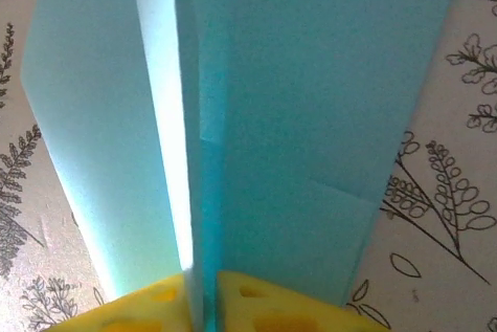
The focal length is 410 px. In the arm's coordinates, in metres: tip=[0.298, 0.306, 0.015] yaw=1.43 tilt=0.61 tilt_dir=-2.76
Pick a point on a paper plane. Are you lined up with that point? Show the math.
Paper plane: pixel (305, 74)
Going straight down, the gripper lands at: (210, 290)
Error right in the picture ≈ 0.024 m
Error up in the picture ≈ 0.048 m
Picture right, in the arm's axes = (cos(yaw), sin(yaw)) = (cos(1.43), sin(1.43)) = (0.140, 0.990)
Picture up, in the arm's axes = (-sin(yaw), cos(yaw)) = (-0.990, 0.140)
Move = error right × picture right + error up × picture up = 0.024 × (0.140, 0.990) + 0.048 × (-0.990, 0.140) = (-0.044, 0.030) m
Goal = tip + move = (0.298, 0.306) + (-0.044, 0.030) = (0.254, 0.336) m
Length of the move = √((-0.044)² + 0.030²) = 0.053 m
Lined up (within 0.02 m)? 0.053 ≥ 0.02, so no
